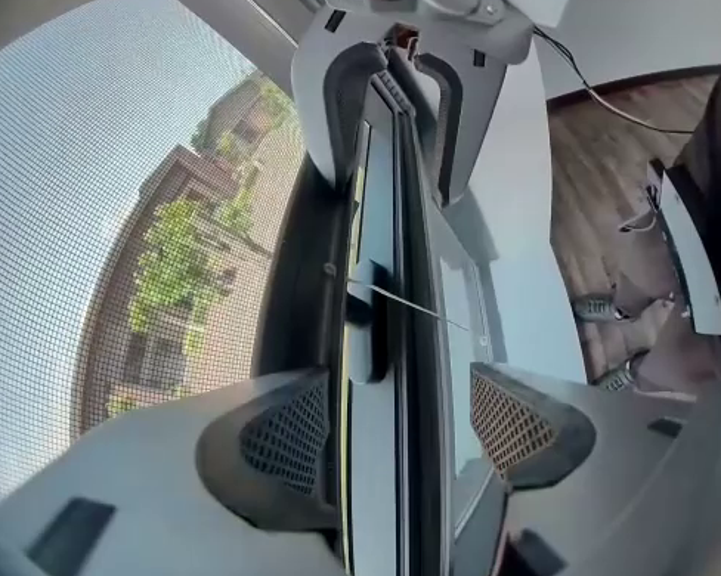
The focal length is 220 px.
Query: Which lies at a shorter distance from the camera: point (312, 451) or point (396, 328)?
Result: Point (312, 451).
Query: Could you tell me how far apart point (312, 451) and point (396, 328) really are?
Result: 4.5 in.
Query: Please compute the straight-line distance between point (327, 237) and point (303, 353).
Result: 2.8 in.
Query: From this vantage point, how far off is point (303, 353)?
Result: 4.8 in.
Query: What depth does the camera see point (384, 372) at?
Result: 7.3 in.
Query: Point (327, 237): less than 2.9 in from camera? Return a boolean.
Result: False
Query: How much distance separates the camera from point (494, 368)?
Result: 3.8 in.
